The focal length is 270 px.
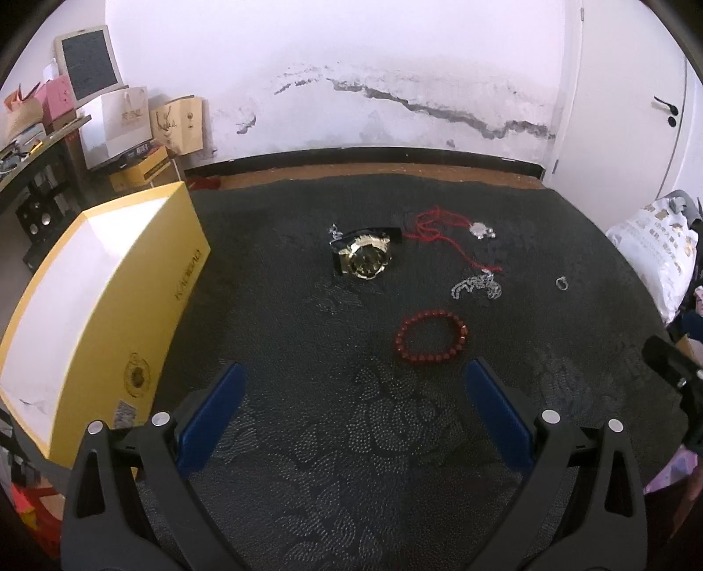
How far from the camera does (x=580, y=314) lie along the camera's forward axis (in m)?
0.247

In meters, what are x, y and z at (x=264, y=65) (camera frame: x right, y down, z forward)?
(-0.471, -1.182, 1.038)

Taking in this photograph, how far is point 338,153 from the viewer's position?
58.41 inches

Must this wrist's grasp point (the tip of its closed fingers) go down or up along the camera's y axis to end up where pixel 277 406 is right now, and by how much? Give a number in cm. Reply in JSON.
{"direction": "down", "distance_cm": 6.6}

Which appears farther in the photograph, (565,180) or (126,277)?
(565,180)

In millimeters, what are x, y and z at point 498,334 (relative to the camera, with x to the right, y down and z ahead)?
(148, 50, 239)

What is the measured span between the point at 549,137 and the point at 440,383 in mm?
2037

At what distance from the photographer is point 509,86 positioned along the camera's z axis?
3.595 ft

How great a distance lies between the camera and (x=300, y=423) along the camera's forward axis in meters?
0.190

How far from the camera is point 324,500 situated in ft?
0.484

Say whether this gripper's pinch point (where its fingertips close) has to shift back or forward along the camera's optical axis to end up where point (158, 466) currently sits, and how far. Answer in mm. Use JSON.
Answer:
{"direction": "back", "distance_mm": 87}

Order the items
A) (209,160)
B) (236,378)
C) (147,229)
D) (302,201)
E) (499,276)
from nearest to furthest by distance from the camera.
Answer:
(236,378) < (147,229) < (499,276) < (302,201) < (209,160)

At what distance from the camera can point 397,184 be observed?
0.437m

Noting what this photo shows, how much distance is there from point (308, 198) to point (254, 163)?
4.426 ft

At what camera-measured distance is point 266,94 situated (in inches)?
46.24

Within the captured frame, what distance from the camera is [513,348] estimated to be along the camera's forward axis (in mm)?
227

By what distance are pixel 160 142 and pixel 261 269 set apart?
5.079 ft

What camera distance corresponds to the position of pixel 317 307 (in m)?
0.267

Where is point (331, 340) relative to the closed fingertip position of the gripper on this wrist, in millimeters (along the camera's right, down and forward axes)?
(-18, 17, 111)

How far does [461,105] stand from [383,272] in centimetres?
153.8

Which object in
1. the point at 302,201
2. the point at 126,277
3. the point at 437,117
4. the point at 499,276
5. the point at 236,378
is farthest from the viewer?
the point at 437,117

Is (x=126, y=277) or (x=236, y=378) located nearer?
(x=236, y=378)

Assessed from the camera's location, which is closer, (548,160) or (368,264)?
(368,264)

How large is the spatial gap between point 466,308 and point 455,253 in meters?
0.085

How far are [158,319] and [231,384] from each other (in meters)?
0.182

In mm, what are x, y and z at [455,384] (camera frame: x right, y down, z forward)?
(89, 86, 208)

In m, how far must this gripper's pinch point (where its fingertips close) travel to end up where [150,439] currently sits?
0.099
